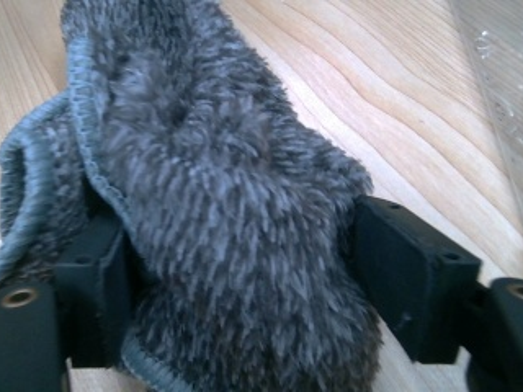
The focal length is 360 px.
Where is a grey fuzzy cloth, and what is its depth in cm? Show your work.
Location: (169, 126)
Edges: (4, 144), (345, 240)
Size in the image = sqrt((345 - 4)^2 + (240 - 144)^2) = 354 px
Actual size ≈ 9.2 cm
Depth = focal length * actual size / size in the image = 360 * 9.2 / 354 = 9.4 cm
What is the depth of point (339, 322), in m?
0.07
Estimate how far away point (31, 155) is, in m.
0.09
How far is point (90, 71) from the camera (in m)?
0.09
